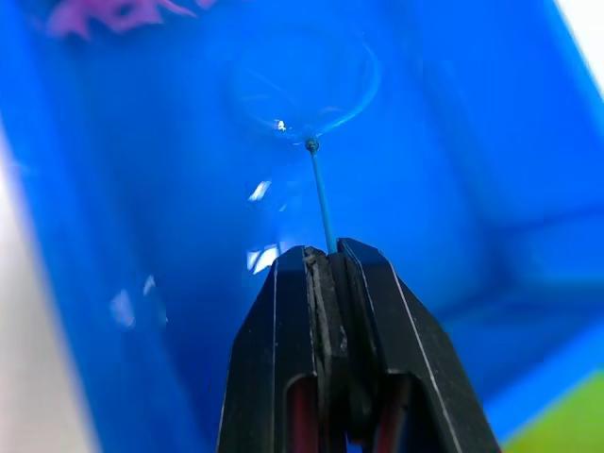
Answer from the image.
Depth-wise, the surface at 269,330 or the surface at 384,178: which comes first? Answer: surface at 269,330
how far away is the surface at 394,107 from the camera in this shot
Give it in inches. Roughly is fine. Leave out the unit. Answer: 7
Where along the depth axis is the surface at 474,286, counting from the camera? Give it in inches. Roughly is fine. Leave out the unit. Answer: 7
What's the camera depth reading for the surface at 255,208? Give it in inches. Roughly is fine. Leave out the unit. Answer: 6
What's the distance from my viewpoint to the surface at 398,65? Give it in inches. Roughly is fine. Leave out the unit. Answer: 7
